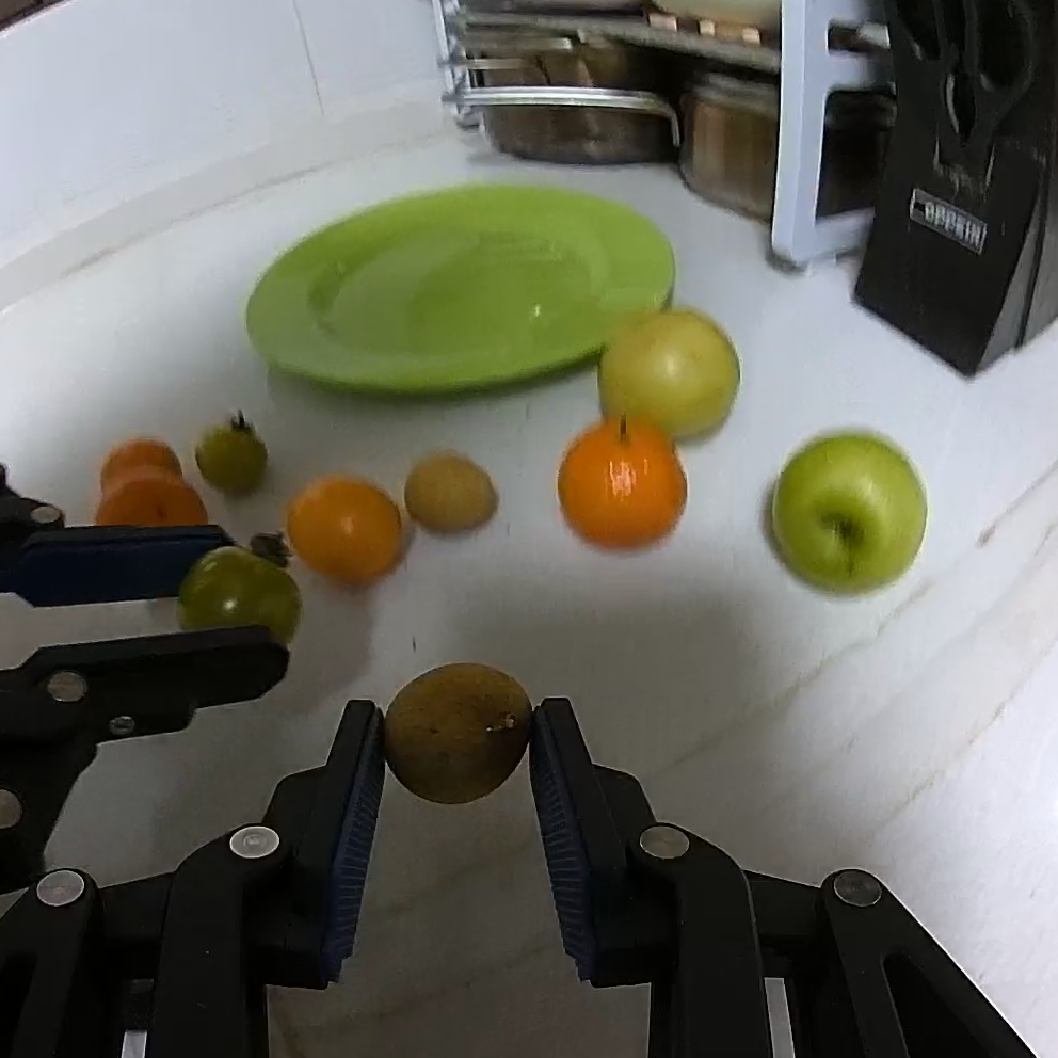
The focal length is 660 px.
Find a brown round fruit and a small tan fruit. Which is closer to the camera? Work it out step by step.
Brown round fruit: at (459, 735), depth ≈ 10.9 cm
Small tan fruit: at (449, 491), depth ≈ 20.9 cm
Compare the depths: 10.9 < 20.9
Closer to the camera: brown round fruit
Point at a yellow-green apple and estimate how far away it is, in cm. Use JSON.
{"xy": [671, 371], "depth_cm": 20.7}
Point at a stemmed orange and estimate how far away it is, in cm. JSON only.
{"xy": [620, 482], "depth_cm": 18.9}
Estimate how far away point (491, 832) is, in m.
0.156
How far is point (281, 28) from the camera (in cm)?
43.3
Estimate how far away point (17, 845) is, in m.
0.075
